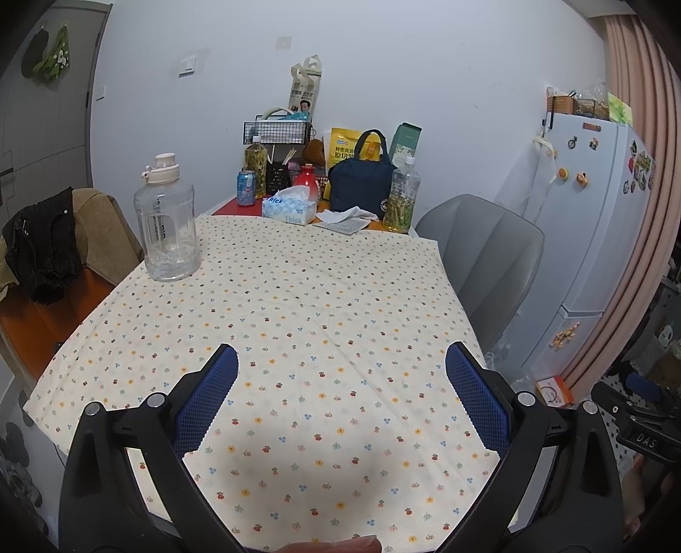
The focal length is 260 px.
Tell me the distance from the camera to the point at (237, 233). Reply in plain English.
It's roughly 0.622 m from the lens.
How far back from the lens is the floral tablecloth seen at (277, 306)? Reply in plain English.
It's 0.408 m away.
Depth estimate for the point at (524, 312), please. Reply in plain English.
It's about 1.075 m away.
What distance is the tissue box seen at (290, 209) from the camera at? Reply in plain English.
Close to 0.683 m.
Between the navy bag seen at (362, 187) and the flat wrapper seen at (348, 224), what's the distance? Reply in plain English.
About 0.132 m apart.
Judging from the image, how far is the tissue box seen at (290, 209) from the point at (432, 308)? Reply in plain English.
Estimated: 0.446 m.
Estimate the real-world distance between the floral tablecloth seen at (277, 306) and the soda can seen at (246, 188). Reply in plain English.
approx 0.531 m
